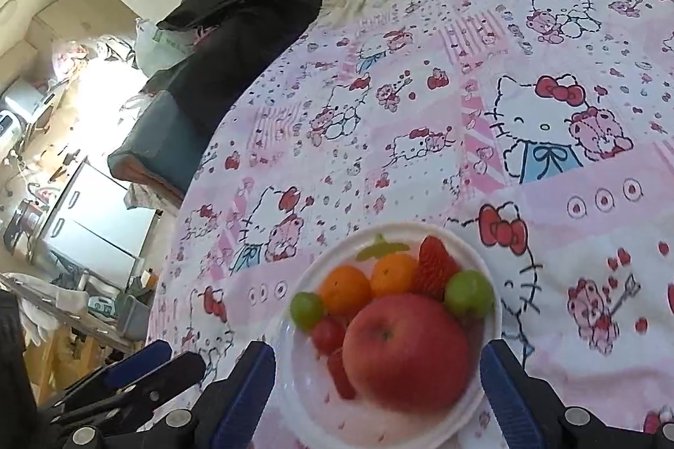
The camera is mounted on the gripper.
Prompt: Can you estimate how wide the apple actually is? Measure in centimetres.
Response: around 7.9 cm

Prompt: I'm wondering how far the tangerine at (344, 293) is from the apple at (406, 350). Measure in centimetres.
Response: around 10.4 cm

Prompt: Tell me how far into the scene the tangerine at (344, 293) sits, measured from the camera. Measure in centimetres.
Response: around 29.1 cm

Prompt: What's the distance from my viewpoint to the apple? Measure in centimetres.
Response: around 20.0 cm

